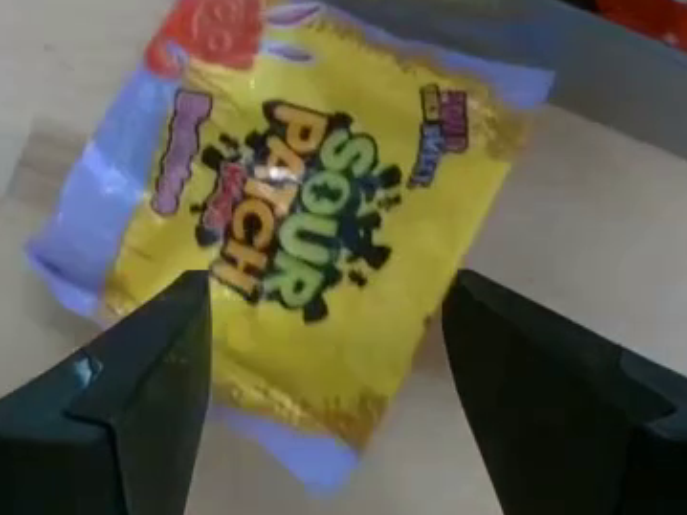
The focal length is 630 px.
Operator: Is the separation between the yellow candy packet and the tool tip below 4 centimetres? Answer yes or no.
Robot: yes
